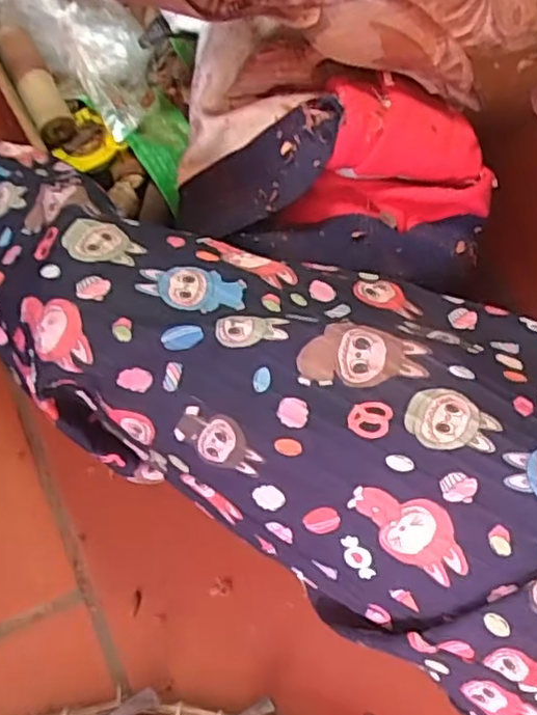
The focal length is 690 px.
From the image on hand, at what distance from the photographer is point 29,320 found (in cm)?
37.7

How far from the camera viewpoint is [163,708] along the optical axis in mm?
467

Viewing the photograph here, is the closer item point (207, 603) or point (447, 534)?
point (447, 534)

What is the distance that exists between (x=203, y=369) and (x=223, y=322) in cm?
2.7

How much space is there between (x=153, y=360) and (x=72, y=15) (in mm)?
335

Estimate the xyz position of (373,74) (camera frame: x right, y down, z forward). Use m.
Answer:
(0.068, -0.184, 0.454)

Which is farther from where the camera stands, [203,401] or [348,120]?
[348,120]

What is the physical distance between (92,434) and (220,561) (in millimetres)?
165

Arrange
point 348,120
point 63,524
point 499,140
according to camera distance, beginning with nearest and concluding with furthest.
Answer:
point 348,120, point 63,524, point 499,140

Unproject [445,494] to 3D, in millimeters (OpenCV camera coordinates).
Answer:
(87, 67, 334)

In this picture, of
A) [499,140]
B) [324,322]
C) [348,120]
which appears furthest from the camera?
[499,140]

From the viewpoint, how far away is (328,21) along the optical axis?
407 mm

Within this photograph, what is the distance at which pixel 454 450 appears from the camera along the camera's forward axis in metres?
0.338

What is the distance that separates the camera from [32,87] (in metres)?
0.538

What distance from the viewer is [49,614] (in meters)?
0.506

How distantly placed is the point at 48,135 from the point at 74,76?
6.1 cm

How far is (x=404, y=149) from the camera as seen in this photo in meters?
0.436

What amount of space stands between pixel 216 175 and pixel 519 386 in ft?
0.805

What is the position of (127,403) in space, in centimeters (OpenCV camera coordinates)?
(-7.3, 2.4, 36.3)

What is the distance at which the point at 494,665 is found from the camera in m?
0.323

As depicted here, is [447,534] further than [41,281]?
No

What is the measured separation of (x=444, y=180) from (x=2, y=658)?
0.454m

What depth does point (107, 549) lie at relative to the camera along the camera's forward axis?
51.3cm
